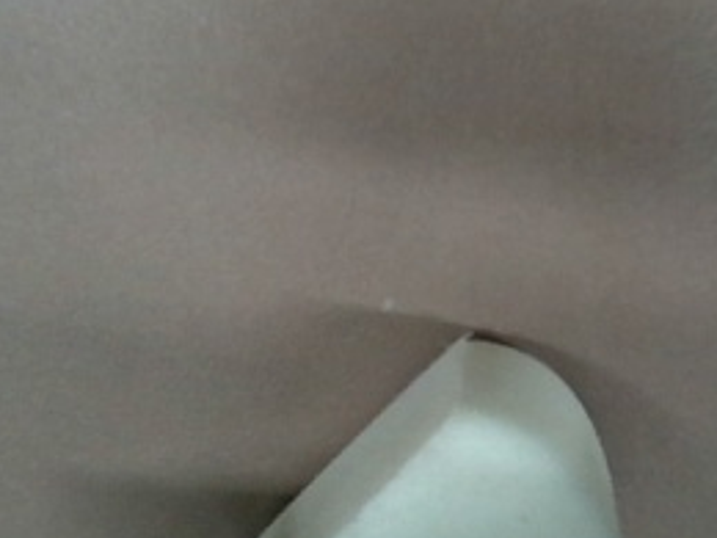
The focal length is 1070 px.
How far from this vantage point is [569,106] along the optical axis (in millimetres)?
152

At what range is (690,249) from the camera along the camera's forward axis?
6.18 inches

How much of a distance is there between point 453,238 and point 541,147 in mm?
19

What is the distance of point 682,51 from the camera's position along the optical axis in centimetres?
14.8

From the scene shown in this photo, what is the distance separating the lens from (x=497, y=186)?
0.156 m

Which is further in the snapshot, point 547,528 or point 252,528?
point 252,528

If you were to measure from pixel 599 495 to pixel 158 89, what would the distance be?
0.275 feet

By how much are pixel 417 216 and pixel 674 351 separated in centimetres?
4.5

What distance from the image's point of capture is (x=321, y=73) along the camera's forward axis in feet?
0.503

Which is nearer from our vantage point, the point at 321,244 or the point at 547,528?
the point at 547,528

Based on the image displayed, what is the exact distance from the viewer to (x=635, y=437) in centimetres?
16.7

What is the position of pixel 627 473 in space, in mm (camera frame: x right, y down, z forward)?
(43, 33, 169)

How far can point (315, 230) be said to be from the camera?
161 mm

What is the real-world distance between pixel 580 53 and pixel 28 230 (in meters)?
0.085

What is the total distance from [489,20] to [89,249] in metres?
0.068

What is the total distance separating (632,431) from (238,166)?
0.074 meters

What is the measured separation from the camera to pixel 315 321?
16.5 centimetres

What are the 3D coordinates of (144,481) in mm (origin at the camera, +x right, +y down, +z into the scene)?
(-33, 33, 175)

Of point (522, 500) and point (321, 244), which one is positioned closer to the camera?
point (522, 500)

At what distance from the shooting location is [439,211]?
0.158 metres

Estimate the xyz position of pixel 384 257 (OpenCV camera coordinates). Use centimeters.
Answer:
(0.4, -0.2, 16.1)
